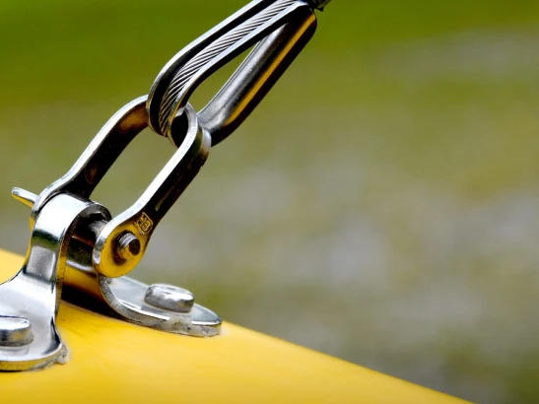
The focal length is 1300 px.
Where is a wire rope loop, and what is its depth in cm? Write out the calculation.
Location: (224, 45)
Edges: (155, 130), (306, 4)
Size in the image = sqrt((306 - 155)**2 + (130 - 4)**2) = 197 px
True size ~ 3.9 cm
Depth = focal length * true size / size in the image = 1300 * 3.9 / 197 = 25.7 cm
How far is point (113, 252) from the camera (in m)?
0.234
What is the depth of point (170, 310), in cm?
24.8
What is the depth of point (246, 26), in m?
0.254
